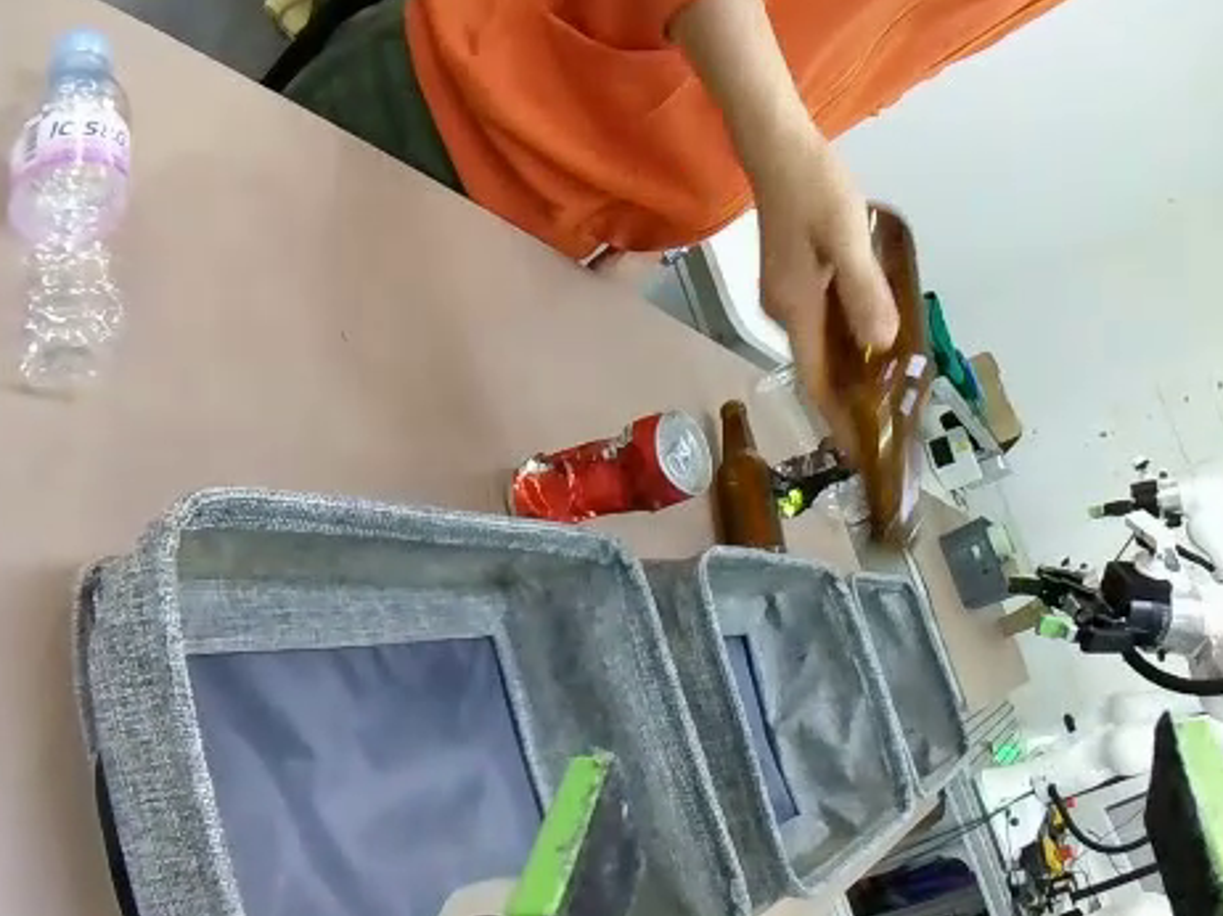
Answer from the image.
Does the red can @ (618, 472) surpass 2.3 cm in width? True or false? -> True.
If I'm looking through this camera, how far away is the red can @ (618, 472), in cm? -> 55 cm.
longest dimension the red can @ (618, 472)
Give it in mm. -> 126 mm.
